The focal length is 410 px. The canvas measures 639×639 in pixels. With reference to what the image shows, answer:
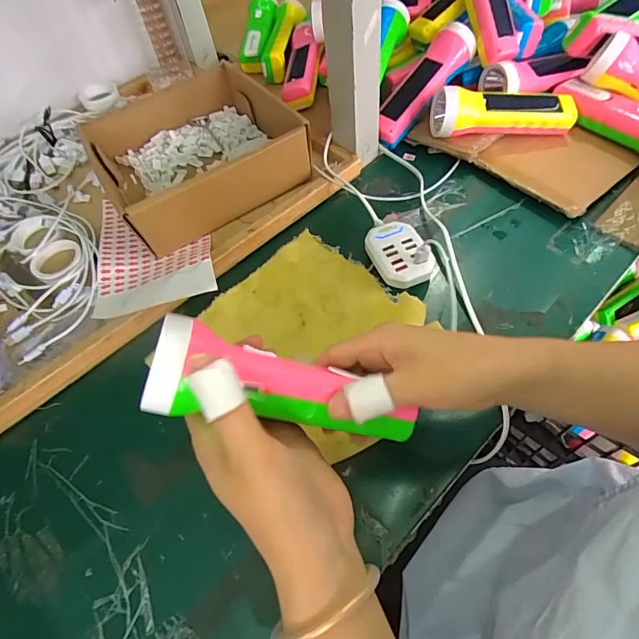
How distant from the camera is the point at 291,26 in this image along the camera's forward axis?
635mm

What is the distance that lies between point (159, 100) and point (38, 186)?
0.619 ft

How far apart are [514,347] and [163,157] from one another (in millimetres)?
472

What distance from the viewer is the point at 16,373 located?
37.3 centimetres

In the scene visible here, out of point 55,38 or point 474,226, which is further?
point 55,38

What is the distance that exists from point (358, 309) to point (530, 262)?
18.3 cm

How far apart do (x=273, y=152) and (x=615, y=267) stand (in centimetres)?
36.0

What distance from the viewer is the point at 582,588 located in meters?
0.226

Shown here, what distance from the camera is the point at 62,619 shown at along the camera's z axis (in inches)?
11.18

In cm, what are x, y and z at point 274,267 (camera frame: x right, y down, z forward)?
(-4.6, -5.3, 42.8)

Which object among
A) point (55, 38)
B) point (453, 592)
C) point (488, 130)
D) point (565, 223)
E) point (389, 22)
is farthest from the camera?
point (55, 38)

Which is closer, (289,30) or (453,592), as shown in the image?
(453,592)

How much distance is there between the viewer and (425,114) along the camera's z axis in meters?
0.528

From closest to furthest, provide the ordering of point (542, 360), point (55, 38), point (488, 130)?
point (542, 360) → point (488, 130) → point (55, 38)

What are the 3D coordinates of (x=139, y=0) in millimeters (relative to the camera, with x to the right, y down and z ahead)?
(-235, -417, 541)

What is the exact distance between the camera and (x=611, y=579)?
21.9 cm

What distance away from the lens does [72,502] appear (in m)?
0.324

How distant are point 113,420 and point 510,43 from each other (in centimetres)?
59.0

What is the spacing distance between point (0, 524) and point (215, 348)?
0.254 meters

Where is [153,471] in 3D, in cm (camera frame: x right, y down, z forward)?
(-13.5, 12.4, 33.6)

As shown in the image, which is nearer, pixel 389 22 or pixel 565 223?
pixel 565 223

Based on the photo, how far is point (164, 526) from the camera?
0.312 m

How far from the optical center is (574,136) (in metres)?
0.489
